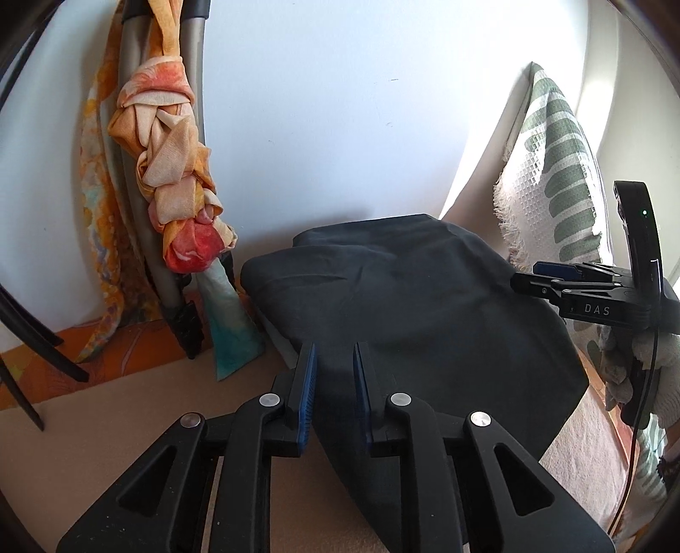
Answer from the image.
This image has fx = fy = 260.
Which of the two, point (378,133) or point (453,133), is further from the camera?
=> Point (453,133).
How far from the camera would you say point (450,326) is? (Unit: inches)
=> 7.0 inches.
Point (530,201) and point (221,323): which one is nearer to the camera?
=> Point (221,323).
